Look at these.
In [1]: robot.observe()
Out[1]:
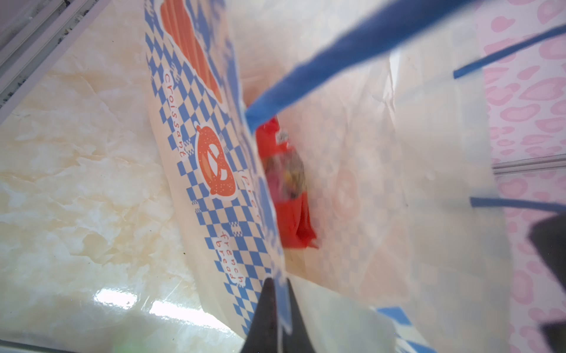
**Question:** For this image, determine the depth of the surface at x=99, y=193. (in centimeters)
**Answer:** 24.8 cm.

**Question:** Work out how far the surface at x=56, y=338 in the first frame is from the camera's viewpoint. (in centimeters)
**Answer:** 21.6 cm.

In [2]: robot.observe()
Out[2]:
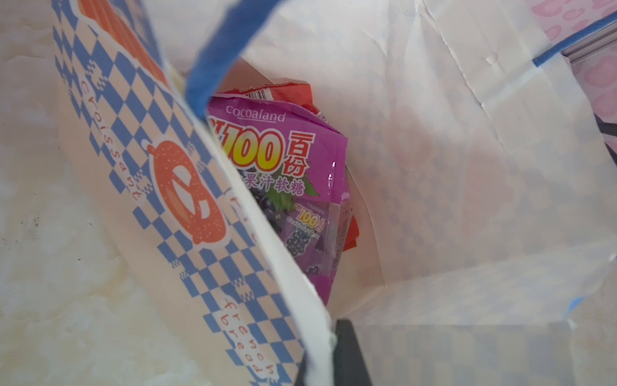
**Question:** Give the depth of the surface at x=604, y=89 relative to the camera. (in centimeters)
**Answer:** 67.4 cm.

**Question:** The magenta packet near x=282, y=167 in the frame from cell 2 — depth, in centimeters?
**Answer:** 22.8 cm.

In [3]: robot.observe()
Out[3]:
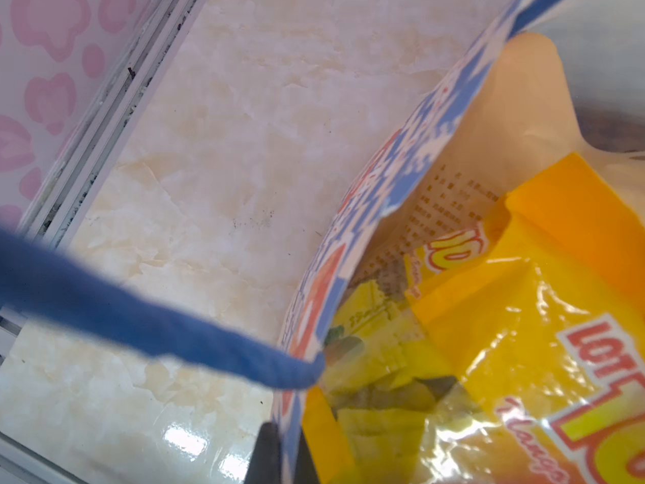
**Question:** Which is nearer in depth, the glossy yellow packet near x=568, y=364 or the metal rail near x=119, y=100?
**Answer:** The glossy yellow packet.

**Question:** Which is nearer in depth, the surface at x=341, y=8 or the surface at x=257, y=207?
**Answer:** The surface at x=257, y=207.

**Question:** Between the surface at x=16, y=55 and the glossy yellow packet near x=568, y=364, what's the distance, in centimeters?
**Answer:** 43.1 cm.

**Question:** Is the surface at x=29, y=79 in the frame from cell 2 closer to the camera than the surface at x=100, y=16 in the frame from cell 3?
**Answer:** Yes.

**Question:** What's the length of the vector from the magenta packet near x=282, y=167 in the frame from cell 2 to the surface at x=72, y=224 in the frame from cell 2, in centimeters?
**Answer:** 19.2 cm.

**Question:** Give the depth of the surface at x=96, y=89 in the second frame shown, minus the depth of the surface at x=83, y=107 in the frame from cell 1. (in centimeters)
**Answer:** -13.2 cm.

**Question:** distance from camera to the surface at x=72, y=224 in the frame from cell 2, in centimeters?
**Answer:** 28.1 cm.

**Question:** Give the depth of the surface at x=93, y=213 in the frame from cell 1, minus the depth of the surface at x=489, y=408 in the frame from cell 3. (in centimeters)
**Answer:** 13.5 cm.

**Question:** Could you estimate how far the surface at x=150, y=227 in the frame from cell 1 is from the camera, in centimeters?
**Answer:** 26.6 cm.

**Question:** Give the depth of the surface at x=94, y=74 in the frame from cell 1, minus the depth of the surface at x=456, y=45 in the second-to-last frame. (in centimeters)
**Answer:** 7.7 cm.

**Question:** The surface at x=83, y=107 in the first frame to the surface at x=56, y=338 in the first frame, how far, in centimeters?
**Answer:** 25.2 cm.

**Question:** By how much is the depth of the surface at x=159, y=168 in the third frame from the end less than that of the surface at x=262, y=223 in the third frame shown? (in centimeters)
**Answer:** 6.4 cm.

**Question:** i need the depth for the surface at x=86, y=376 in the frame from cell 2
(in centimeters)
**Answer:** 27.0 cm.

